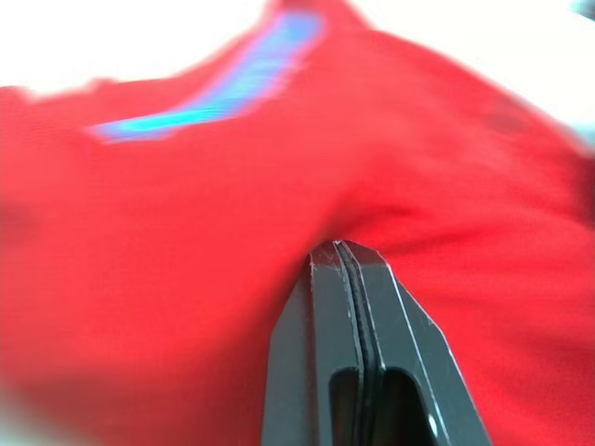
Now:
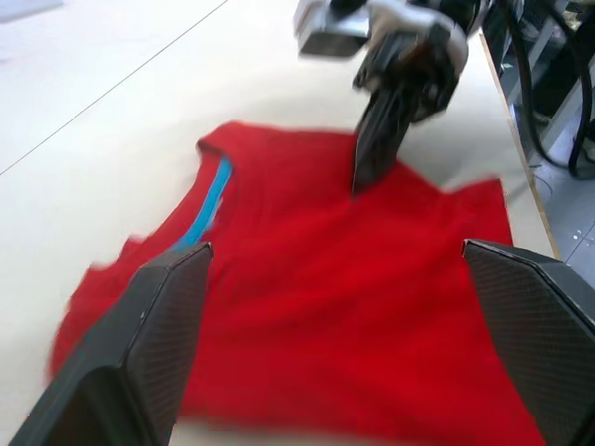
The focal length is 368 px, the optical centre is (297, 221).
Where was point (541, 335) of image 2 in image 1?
on the gripper
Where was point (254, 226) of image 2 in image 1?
moved
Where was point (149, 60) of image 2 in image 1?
out of view
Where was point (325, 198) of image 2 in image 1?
moved
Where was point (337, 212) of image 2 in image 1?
moved
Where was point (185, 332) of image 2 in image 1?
on the gripper
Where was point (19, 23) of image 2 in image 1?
out of view
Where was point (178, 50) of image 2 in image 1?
out of view
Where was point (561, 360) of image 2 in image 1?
on the gripper
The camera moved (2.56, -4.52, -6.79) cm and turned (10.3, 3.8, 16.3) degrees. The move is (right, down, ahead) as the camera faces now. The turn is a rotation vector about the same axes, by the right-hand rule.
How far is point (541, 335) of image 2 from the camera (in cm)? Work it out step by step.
In image 1: it moves with the camera, so can't triangulate
Estimated depth ≈ 6.8 cm
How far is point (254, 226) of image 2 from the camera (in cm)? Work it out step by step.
In image 1: it moved, so can't triangulate
Estimated depth ≈ 19.0 cm
